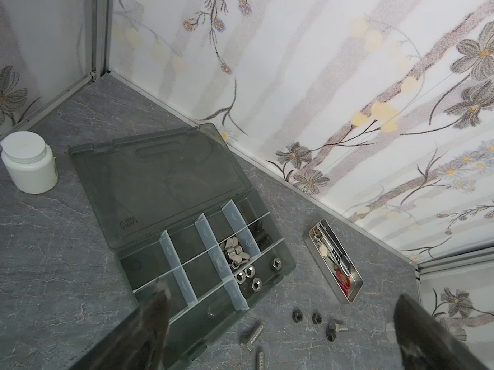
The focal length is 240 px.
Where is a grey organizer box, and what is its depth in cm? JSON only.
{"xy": [174, 198], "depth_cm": 49.9}
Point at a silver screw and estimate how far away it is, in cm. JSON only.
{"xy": [246, 343], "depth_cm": 44.2}
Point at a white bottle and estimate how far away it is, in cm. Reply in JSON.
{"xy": [26, 155], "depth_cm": 31.7}
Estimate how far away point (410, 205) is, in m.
0.739
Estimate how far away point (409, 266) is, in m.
0.876
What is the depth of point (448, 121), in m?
0.525
